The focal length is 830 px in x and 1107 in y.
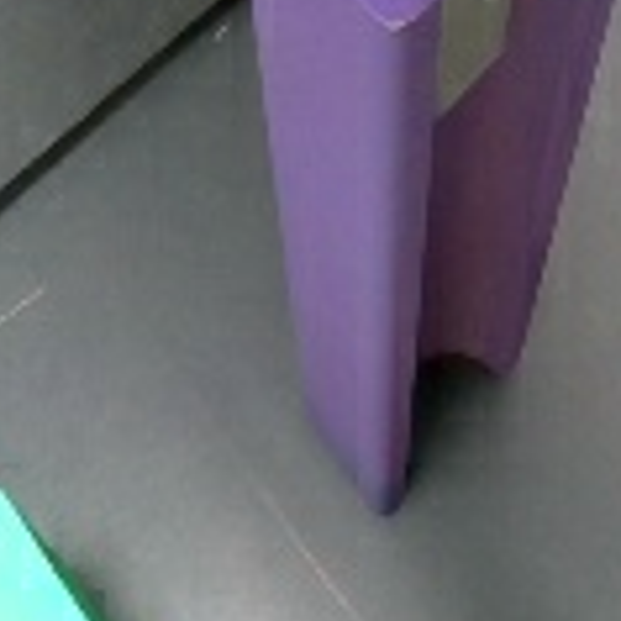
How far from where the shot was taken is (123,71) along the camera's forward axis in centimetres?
28.2

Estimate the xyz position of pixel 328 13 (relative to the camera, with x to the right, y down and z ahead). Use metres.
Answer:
(0.003, -0.031, 0.112)

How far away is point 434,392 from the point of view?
244mm

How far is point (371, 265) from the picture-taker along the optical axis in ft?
0.48

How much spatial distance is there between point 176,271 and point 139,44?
0.07 meters

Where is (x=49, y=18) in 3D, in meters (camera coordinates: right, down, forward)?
(-0.086, -0.073, 0.269)

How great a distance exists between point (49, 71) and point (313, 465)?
0.13m

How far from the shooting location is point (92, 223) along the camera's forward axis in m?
0.27

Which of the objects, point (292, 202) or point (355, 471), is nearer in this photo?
point (292, 202)

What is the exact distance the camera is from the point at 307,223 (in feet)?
0.54

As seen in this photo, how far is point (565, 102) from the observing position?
173 millimetres

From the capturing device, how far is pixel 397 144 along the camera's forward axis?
12.2cm

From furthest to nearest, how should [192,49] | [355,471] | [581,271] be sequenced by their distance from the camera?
[192,49] → [581,271] → [355,471]

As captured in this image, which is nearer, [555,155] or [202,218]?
[555,155]

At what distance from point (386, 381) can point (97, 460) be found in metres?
0.10

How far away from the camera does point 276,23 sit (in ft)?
0.43

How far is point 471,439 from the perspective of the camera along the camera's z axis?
0.779 feet

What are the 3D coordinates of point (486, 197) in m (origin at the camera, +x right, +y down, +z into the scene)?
(0.042, -0.020, 0.195)

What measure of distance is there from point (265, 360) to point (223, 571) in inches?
1.85

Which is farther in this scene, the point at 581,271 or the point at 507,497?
the point at 581,271

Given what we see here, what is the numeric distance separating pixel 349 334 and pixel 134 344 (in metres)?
0.10

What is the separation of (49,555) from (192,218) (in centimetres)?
10.0

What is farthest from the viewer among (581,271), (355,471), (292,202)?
(581,271)
